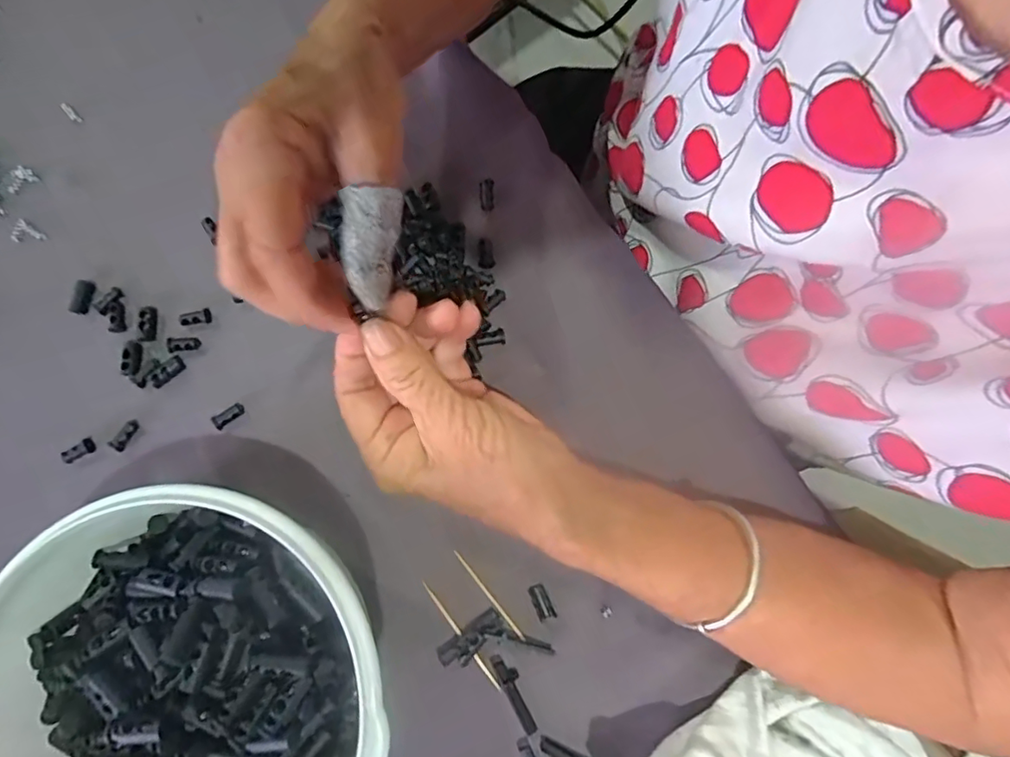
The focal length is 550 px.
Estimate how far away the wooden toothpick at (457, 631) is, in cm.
27.2
